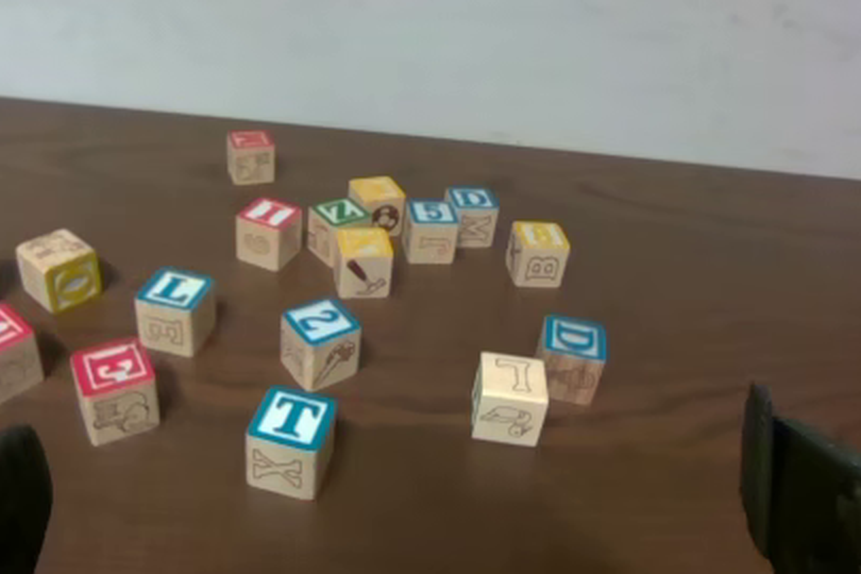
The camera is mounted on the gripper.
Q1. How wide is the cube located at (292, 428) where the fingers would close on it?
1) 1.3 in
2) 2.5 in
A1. 1

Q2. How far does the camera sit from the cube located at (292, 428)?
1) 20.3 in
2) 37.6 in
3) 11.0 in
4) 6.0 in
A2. 3

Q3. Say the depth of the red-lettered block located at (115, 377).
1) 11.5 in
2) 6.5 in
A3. 1

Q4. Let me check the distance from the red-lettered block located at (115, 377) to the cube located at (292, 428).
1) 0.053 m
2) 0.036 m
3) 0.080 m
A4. 3

